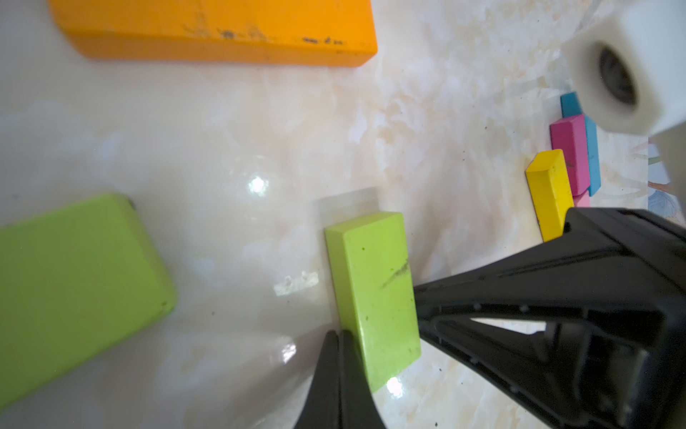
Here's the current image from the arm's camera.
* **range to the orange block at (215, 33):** 62 millimeters.
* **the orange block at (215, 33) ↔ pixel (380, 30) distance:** 76 millimeters.
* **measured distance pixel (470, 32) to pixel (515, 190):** 105 millimeters.
